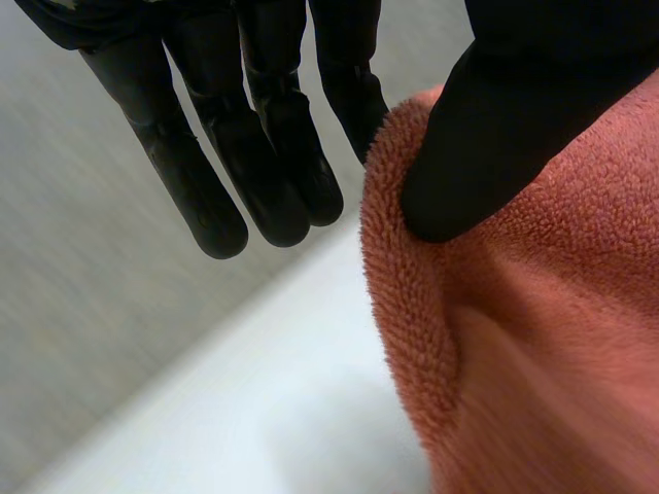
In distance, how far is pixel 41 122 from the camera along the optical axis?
532mm

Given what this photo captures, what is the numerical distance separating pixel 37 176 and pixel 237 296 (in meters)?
0.325

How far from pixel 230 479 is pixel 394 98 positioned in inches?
27.78

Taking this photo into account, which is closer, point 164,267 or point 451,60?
point 164,267

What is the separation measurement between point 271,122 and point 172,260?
0.534 metres

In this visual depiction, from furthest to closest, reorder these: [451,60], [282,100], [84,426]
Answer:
[451,60] → [84,426] → [282,100]

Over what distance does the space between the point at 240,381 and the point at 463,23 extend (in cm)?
84.8

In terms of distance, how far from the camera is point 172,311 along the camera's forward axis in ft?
2.056

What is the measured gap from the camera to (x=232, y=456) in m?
0.339

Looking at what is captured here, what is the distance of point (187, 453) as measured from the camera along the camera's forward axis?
0.378 meters

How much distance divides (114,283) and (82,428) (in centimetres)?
21.4

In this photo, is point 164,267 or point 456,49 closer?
point 164,267

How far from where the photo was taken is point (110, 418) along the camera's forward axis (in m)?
0.564

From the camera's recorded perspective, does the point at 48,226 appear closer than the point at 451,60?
Yes

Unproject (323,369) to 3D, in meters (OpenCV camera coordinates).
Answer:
(-0.006, 0.110, 0.371)

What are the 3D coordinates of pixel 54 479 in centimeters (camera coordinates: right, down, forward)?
(-34.6, 28.6, 50.2)

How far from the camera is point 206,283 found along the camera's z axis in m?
0.648

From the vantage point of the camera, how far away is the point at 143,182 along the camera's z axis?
23.42 inches

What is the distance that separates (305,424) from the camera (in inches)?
12.75

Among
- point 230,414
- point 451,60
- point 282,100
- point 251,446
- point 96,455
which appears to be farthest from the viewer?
point 451,60

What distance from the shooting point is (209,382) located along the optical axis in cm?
48.0

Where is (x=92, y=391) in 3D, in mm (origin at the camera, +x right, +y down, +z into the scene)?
(-347, 205, 582)

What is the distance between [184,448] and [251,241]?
14.00 inches
